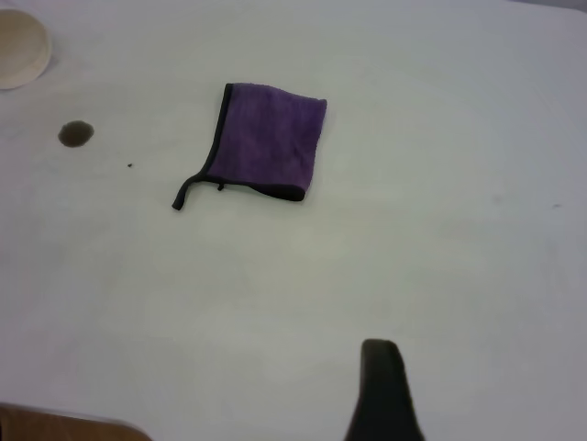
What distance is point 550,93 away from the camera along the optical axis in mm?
637

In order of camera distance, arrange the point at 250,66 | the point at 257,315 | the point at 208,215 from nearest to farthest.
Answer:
the point at 257,315
the point at 208,215
the point at 250,66

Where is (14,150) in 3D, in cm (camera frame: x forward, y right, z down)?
(57.5, -28.0, -7.7)

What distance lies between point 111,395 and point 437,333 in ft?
0.910

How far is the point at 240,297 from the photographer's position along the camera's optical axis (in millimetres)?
498

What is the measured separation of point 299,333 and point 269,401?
0.062 metres

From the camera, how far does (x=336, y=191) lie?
56.0 centimetres

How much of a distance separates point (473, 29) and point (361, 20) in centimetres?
13.7

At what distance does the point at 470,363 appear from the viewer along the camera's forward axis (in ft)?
1.553

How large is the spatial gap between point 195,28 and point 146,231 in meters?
0.284

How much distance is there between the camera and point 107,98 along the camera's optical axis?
61.4 centimetres

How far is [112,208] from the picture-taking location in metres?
0.542

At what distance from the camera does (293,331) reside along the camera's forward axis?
19.02 inches

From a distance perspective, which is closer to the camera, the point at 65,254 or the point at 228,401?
the point at 228,401

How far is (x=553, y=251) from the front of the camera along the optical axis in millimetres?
531

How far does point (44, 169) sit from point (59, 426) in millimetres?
255

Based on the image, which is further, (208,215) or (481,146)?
(481,146)

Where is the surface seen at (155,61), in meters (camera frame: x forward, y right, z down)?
(0.645, -0.153, -0.189)

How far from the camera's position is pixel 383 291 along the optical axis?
0.505 m

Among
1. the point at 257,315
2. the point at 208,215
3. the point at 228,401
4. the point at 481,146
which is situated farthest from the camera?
the point at 481,146

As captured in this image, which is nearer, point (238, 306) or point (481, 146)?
point (238, 306)

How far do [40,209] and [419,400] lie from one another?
38.7cm

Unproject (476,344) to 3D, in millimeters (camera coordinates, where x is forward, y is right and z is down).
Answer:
(483, 161, 102)
